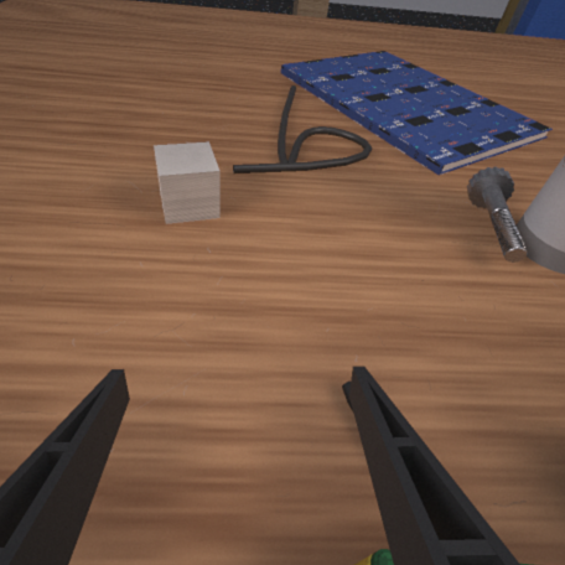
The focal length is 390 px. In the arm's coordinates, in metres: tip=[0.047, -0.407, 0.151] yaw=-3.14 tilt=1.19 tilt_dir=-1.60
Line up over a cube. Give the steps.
Cube: at (188, 182)
Going straight down, the gripper lands at: (235, 450)
Error right in the picture ≈ -0.034 m
Error up in the picture ≈ 0.143 m
Picture right, in the arm's axes = (cos(yaw), sin(yaw)) = (cos(-3.14), sin(-3.14)) = (-1.000, -0.002)
Picture up, in the arm's axes = (-sin(yaw), cos(yaw)) = (0.002, -1.000)
Move = error right × picture right + error up × picture up = -0.034 × (-1.000, -0.002) + 0.143 × (0.002, -1.000) = (0.034, -0.143) m
New position = tip + move = (0.047, -0.407) + (0.034, -0.143) = (0.081, -0.550) m
Distance to move = √(0.034² + (-0.143)²) = 0.147 m
Lined up already (within 0.02 m)? 0.147 ≥ 0.02, so no
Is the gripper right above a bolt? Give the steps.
Bolt: at (492, 195)
Going straight down, the gripper lands at: (235, 450)
Error right in the picture ≈ 0.168 m
Error up in the picture ≈ 0.166 m
Picture right, in the arm's axes = (cos(yaw), sin(yaw)) = (cos(-3.14), sin(-3.14)) = (-1.000, -0.002)
Picture up, in the arm's axes = (-sin(yaw), cos(yaw)) = (0.002, -1.000)
Move = error right × picture right + error up × picture up = 0.168 × (-1.000, -0.002) + 0.166 × (0.002, -1.000) = (-0.168, -0.166) m
New position = tip + move = (0.047, -0.407) + (-0.168, -0.166) = (-0.121, -0.573) m
Distance to move = √((-0.168)² + (-0.166)²) = 0.236 m
Lined up (within 0.02 m)? 0.236 ≥ 0.02, so no
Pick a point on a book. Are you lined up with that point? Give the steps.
Book: at (416, 109)
Going straight down, the gripper lands at: (235, 450)
Error right in the picture ≈ 0.164 m
Error up in the picture ≈ 0.323 m
Picture right, in the arm's axes = (cos(yaw), sin(yaw)) = (cos(-3.14), sin(-3.14)) = (-1.000, -0.002)
Picture up, in the arm's axes = (-sin(yaw), cos(yaw)) = (0.002, -1.000)
Move = error right × picture right + error up × picture up = 0.164 × (-1.000, -0.002) + 0.323 × (0.002, -1.000) = (-0.163, -0.323) m
New position = tip + move = (0.047, -0.407) + (-0.163, -0.323) = (-0.116, -0.730) m
Distance to move = √((-0.163)² + (-0.323)²) = 0.362 m
Lined up (within 0.02 m)? 0.362 ≥ 0.02, so no
